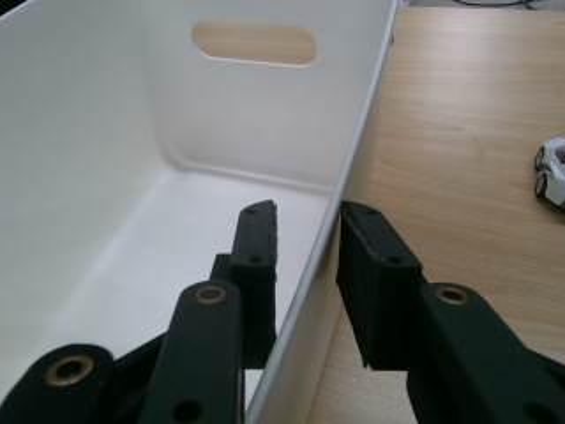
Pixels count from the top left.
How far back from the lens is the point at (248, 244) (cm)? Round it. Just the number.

8

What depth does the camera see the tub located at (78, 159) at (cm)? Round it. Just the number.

24

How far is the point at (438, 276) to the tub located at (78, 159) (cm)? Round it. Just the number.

23

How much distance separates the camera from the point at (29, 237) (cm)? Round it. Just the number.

21

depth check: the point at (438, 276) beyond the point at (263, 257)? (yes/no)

Yes.

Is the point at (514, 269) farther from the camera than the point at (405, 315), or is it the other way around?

point at (514, 269)

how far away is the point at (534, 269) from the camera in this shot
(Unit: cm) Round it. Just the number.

23

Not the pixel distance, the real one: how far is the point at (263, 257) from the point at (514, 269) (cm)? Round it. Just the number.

21

